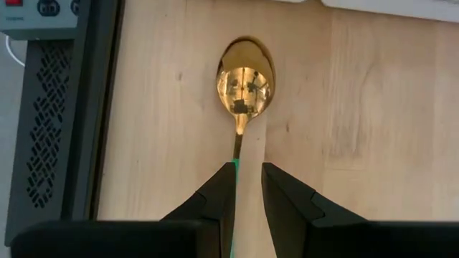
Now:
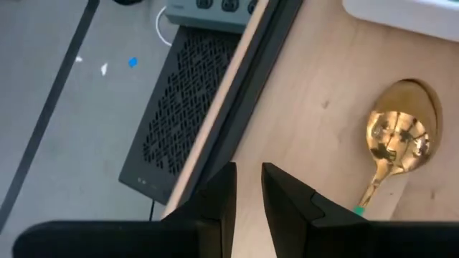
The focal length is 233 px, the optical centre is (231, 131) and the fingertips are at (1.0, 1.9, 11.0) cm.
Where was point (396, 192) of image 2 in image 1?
[261, 136]
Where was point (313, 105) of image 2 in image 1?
[168, 81]
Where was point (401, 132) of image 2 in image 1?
[248, 85]
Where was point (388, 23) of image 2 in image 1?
out of view
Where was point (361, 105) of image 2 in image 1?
[210, 69]
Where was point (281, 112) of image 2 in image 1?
[140, 96]
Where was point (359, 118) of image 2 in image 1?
[212, 81]
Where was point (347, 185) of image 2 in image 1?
[221, 145]
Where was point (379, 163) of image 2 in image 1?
[240, 118]
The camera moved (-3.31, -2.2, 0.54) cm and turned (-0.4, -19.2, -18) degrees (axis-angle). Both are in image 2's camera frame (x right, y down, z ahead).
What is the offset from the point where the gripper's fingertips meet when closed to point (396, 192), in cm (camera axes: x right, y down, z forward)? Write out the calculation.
Same point in image 1: (261, 136)
Lens distortion: small
Without the rotation = (261, 136) rotated by (0.4, 19.2, 18) degrees = (343, 158)
Parallax in x = 343 - 396 = -53 px
Pixels from centre = 343 - 231 = 112 px
Depth = (focal length * move right - pixels from centre * move ahead) / parallax = (233 * (-3.31) - 112 * 0.54) / (-53) = (-771.23 - 60.48) / (-53) = -831.71 / (-53) = 15.7 cm
Right of the camera ≈ 11.3 cm
Down from the camera ≈ 4.2 cm
Offset = (right, down, depth) - fingertips = (11.3, 4.2, 15.7) - (1.0, 1.9, 11.0) = (10.3, 2.3, 4.7) cm
Between the fingers? no
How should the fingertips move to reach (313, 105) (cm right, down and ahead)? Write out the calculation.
Same point in image 1: (168, 81)
Lens distortion: small
Without the rotation = (168, 81) rotated by (0.4, 19.2, 18) degrees = (265, 76)
Parallax in x = 265 - 313 = -48 px
Pixels from centre = 265 - 231 = 34 px
Depth = (focal length * move right - pixels from centre * move ahead) / parallax = (233 * (-3.31) - 34 * 0.54) / (-48) = (-771.23 - 18.36) / (-48) = -789.59 / (-48) = 16.4 cm
Right of the camera = (x - centre x) * depth / focal length = (313 - 231) * 16.4 / 233 = 5.8 cm
Down from the camera = (y - centre y) * depth / focal length = (105 - 131) * 16.4 / 233 = -1.8 cm
Offset = (right, down, depth) - fingertips = (5.8, -1.8, 16.4) - (1.0, 1.9, 11.0) = (4.8, -3.7, 5.4) cm
Between the fingers? no
